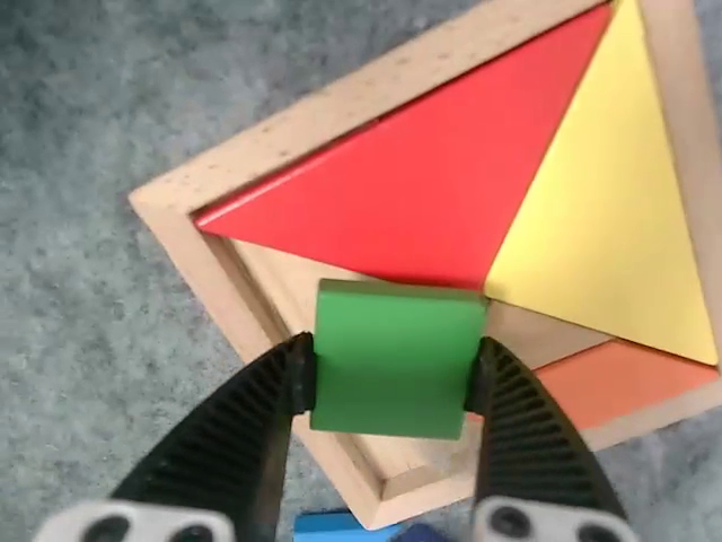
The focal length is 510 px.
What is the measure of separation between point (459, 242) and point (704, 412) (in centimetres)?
10.0

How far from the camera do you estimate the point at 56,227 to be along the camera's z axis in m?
0.124

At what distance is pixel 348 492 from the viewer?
0.501 feet

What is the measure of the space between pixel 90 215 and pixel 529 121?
4.08 inches

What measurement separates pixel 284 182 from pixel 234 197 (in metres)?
0.013

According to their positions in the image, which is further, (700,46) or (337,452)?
(337,452)

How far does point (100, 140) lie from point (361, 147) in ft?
0.194

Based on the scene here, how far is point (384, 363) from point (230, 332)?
0.132 feet

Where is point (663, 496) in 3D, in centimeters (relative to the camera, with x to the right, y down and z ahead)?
(9.7, 7.4, 16.8)

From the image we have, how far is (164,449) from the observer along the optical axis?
86 mm

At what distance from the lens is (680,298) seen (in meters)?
0.127

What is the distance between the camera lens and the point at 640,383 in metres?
0.138

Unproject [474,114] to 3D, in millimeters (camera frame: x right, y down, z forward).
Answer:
(22, -33, 108)

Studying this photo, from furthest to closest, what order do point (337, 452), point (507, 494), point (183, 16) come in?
point (337, 452), point (183, 16), point (507, 494)

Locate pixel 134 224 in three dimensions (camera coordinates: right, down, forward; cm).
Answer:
(-5.8, -1.1, 12.4)

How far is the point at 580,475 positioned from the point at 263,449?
0.179ft

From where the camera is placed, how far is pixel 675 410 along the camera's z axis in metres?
0.143

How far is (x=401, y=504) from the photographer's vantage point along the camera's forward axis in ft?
0.507

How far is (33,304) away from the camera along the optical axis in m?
0.132

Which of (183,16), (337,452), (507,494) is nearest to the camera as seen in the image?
(507,494)

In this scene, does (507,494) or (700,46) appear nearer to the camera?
(507,494)

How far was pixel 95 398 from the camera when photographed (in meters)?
0.145
